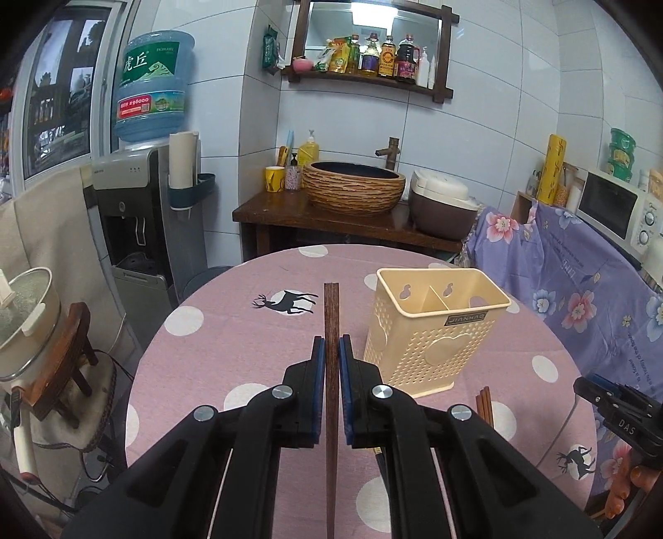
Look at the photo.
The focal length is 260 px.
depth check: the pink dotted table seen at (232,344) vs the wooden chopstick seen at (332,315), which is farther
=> The pink dotted table is farther.
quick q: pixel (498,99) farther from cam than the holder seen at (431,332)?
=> yes
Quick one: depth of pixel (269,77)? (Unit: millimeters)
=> 790 mm, roughly.
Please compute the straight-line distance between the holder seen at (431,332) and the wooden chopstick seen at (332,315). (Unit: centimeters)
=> Close to 13.9 cm.
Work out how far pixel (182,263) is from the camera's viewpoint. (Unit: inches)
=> Looks like 32.5 in.
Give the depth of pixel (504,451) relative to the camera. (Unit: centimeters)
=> 4.2 cm.
